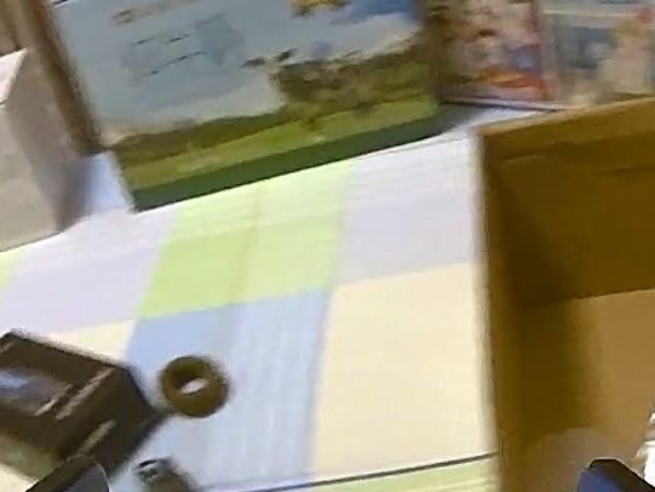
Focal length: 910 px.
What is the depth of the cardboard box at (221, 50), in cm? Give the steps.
True span ≈ 27.6 cm
Opposite edges: (81, 87), (416, 1)
Span in the image = √((416 − 81)² + (87 − 1)²) = 346 px
Depth = focal length × true span ÷ span in the image = 910 × 27.6 ÷ 346 = 72.6 cm
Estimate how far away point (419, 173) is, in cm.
71.7
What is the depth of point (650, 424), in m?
0.418
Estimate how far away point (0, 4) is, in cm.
157.2
